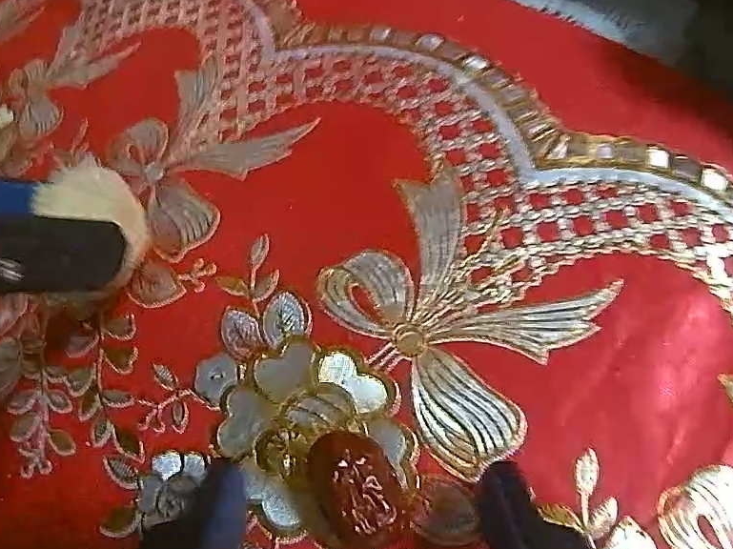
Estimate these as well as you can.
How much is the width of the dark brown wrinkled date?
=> 0.7 inches.
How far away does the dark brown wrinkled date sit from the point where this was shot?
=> 4.8 inches.
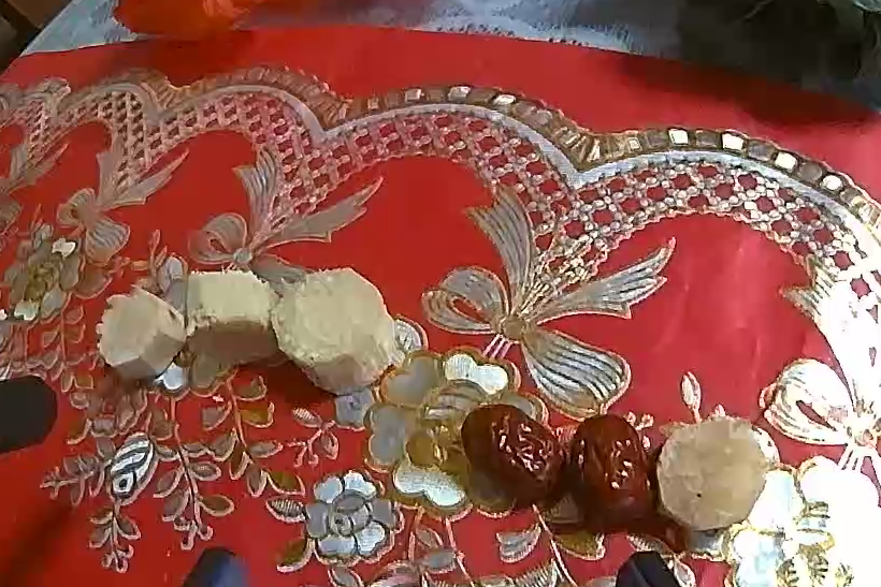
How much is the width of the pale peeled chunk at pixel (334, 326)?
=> 1.5 inches.
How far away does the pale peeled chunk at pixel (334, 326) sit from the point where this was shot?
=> 7.4 inches.
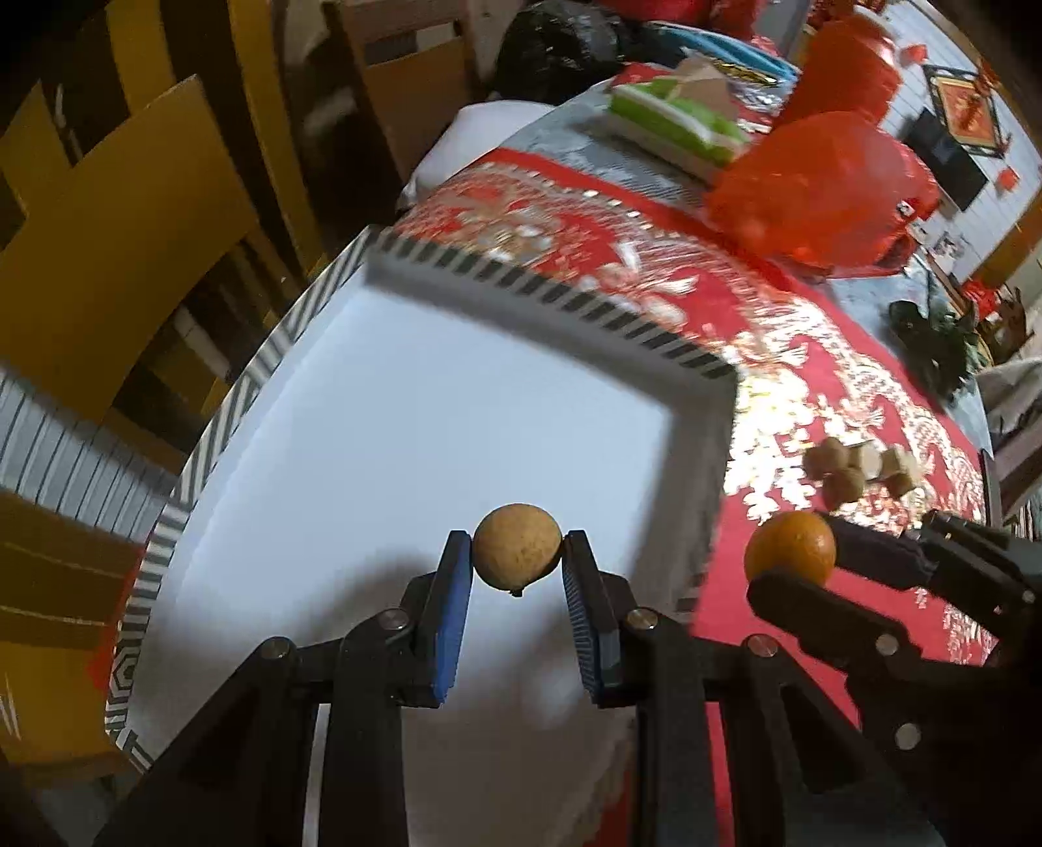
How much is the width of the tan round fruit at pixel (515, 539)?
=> 1.1 inches.
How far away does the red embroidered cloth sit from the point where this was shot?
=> 9.5 inches.
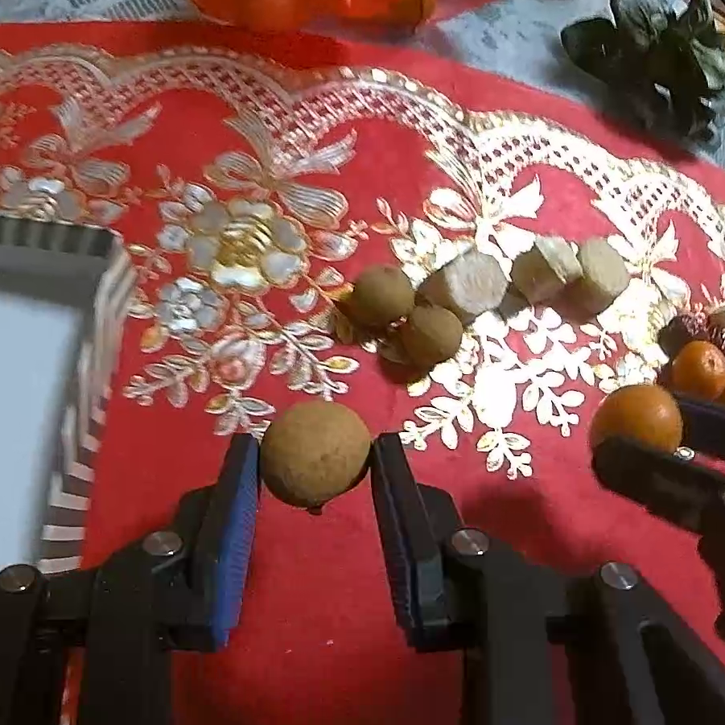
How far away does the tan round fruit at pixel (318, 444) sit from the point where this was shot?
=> 4.3 inches.
